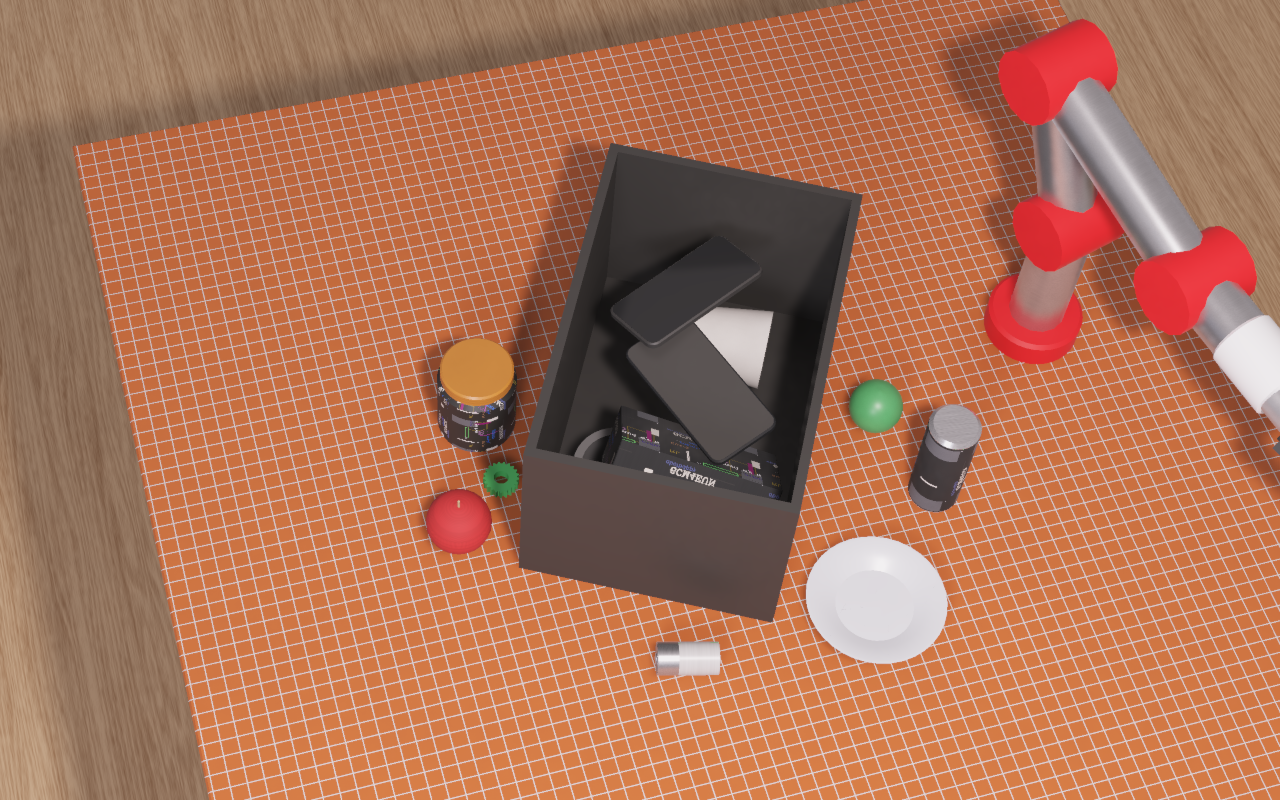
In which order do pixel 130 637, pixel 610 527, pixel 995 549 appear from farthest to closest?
pixel 130 637 → pixel 995 549 → pixel 610 527

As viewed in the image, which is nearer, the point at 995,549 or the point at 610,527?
the point at 610,527

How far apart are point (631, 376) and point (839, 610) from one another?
1.124 ft

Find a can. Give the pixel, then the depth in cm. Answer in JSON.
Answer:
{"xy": [944, 457], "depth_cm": 222.5}

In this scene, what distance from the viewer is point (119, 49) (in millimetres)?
3725

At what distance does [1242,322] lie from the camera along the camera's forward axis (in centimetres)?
210.0

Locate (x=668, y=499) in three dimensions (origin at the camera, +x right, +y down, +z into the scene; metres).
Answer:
(0.026, 0.092, 2.080)

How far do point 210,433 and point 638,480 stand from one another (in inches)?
20.05

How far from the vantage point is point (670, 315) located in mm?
2236

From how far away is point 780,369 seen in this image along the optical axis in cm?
239.8

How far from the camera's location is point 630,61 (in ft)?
8.596

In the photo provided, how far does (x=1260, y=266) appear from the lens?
11.928ft

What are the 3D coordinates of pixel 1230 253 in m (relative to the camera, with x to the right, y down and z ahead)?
(0.559, -0.139, 2.126)

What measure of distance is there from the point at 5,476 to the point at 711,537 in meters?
1.527

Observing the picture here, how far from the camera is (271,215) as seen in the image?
2468 millimetres

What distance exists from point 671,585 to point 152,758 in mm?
1135

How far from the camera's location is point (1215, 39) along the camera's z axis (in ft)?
12.780

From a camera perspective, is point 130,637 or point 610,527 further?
point 130,637

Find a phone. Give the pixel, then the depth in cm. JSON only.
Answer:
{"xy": [703, 394], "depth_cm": 220.2}
